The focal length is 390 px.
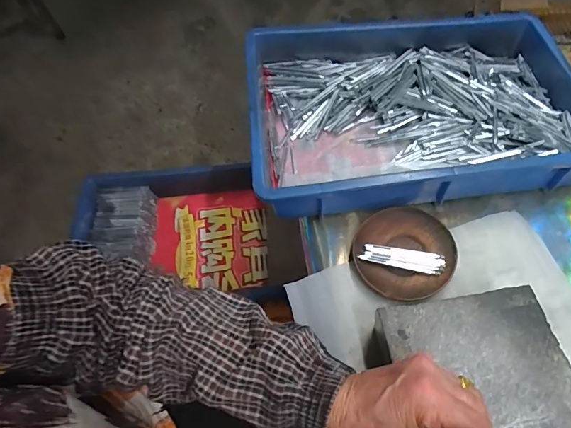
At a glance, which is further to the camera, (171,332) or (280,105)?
(280,105)

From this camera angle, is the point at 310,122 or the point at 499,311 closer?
the point at 499,311

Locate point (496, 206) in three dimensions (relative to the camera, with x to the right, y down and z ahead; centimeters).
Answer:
(26.5, -1.0, 46.1)

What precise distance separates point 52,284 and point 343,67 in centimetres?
45.2

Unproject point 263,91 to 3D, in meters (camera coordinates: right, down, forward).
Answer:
(-0.027, -0.172, 0.570)

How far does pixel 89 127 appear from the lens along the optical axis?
1425 mm

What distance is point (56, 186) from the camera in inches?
54.20

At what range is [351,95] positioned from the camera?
0.55m

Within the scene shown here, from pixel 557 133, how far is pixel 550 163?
0.09m

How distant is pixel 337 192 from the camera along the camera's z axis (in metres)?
0.42

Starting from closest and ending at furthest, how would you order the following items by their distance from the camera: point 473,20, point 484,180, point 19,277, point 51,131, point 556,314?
1. point 19,277
2. point 556,314
3. point 484,180
4. point 473,20
5. point 51,131

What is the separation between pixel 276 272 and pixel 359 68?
15.18 inches

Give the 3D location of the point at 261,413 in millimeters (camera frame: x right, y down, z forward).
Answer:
(-15, 142, 281)

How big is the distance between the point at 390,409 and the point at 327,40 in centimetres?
48.9

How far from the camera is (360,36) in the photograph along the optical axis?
55.8cm

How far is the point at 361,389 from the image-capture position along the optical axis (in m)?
0.26

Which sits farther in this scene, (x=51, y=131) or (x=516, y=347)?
(x=51, y=131)

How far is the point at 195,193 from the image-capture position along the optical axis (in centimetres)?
85.6

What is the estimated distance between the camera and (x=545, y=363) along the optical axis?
0.31 m

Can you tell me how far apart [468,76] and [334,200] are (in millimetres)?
291

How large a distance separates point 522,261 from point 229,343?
336 millimetres

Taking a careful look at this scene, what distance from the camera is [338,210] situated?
0.47 metres

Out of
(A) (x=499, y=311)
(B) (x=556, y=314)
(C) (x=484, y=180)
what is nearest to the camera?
(A) (x=499, y=311)
